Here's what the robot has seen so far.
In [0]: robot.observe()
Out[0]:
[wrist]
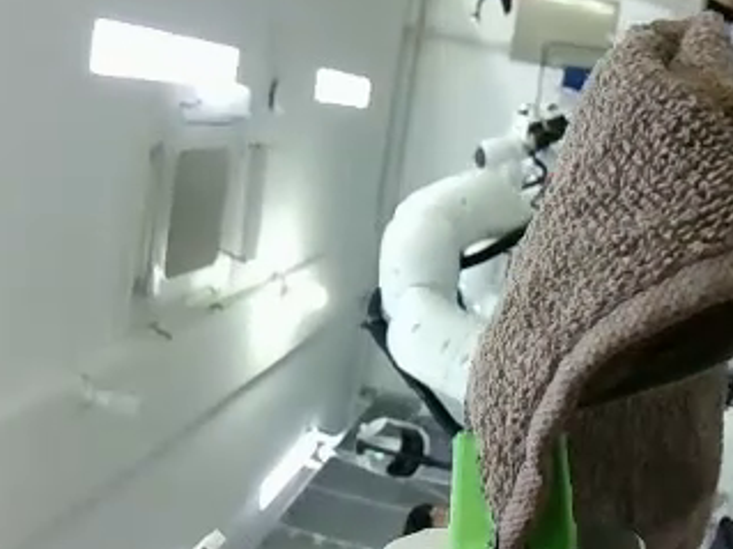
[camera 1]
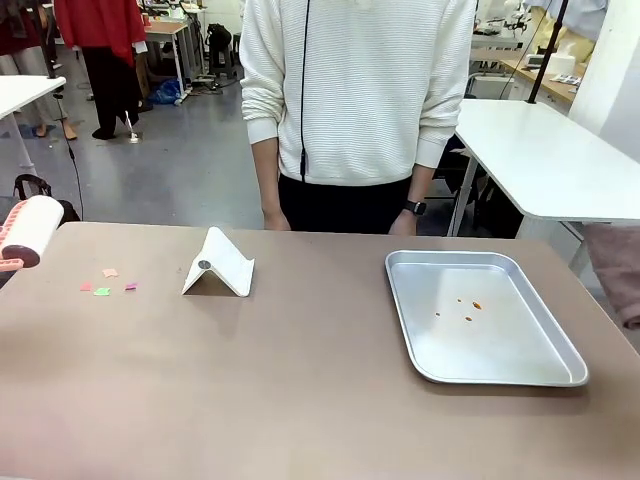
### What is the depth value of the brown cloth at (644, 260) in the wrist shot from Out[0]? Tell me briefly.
0.4 ft.

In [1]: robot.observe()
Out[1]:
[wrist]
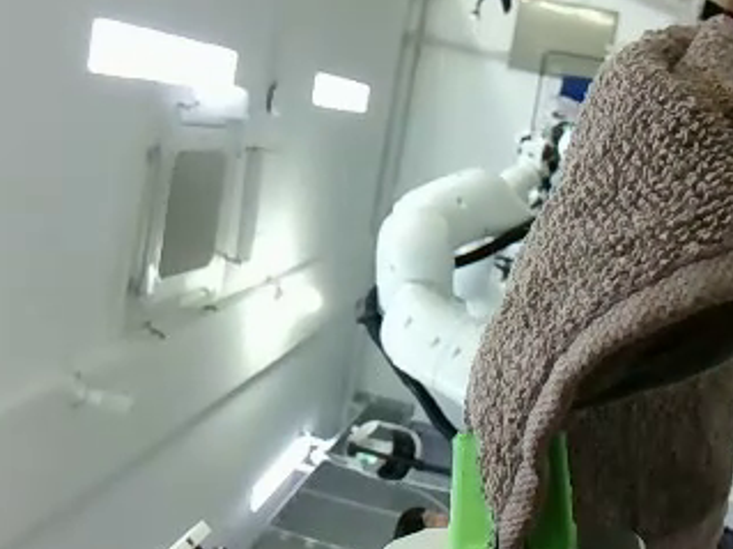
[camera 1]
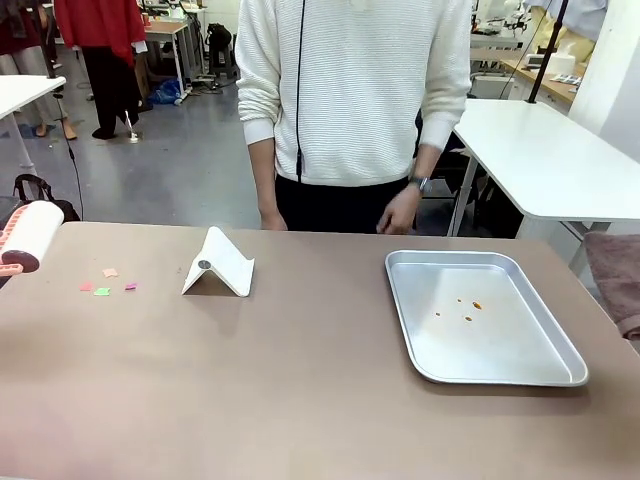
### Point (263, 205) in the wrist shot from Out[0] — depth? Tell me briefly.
Somewhere near 13.4 ft.

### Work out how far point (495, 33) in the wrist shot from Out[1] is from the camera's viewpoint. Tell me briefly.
18.8 ft or so.

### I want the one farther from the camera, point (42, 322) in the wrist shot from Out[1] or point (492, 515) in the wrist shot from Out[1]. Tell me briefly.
Looks like point (42, 322) in the wrist shot from Out[1].

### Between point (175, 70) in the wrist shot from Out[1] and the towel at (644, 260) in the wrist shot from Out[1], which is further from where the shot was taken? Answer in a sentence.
The more distant is point (175, 70) in the wrist shot from Out[1].

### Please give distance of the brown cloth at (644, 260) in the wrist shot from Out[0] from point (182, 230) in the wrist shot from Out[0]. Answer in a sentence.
They're about 10.9 ft apart.

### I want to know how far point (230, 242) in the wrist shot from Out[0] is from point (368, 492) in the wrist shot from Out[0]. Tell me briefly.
Looks like 7.0 ft.

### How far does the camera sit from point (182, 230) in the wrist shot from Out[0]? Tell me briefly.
Somewhere near 11.0 ft.

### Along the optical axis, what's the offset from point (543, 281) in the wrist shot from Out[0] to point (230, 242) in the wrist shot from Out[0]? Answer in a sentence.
Point (230, 242) in the wrist shot from Out[0] is 12.1 ft farther back.

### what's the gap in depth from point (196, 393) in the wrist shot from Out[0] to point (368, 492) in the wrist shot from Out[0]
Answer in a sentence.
It's 4.8 ft deeper.

